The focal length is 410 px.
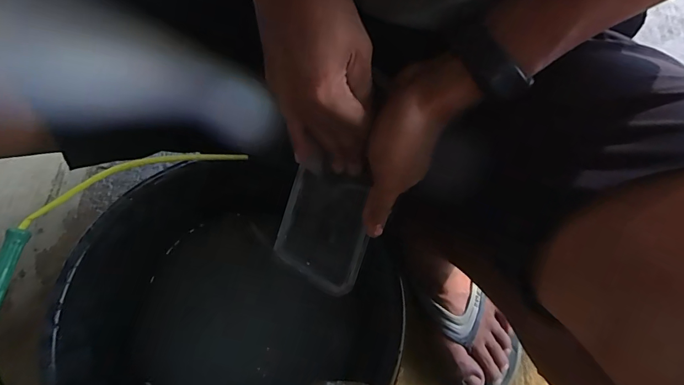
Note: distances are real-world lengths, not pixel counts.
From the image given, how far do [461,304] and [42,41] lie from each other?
19.55 inches

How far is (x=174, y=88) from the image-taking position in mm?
427

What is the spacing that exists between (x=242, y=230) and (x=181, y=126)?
12.7 cm

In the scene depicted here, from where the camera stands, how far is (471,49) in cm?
29.4

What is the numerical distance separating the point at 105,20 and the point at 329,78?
0.880 feet

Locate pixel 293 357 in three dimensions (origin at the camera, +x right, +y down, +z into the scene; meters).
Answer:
(-0.050, 0.171, 0.424)

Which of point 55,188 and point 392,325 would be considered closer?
point 392,325

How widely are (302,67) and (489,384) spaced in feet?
1.341

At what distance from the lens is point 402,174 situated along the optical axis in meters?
0.308

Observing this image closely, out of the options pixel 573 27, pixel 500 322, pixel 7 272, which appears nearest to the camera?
pixel 573 27

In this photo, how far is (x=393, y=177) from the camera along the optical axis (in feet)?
1.010

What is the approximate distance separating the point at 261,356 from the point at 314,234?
0.148 m

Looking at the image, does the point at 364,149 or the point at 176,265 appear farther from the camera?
the point at 176,265

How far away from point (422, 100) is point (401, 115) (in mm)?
17

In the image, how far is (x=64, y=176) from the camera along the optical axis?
23.19 inches

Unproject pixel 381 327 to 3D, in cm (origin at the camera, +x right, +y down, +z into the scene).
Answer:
(3.3, 11.2, 34.2)

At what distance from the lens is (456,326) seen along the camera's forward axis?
18.17 inches

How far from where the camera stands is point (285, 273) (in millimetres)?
450

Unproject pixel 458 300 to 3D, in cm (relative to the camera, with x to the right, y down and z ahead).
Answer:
(13.3, 12.3, 46.6)

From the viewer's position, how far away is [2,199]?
0.572m

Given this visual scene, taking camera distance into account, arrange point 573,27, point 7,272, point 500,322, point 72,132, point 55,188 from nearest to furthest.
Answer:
point 573,27 → point 7,272 → point 72,132 → point 500,322 → point 55,188

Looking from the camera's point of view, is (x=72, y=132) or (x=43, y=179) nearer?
(x=72, y=132)

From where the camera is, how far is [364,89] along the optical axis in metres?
0.306
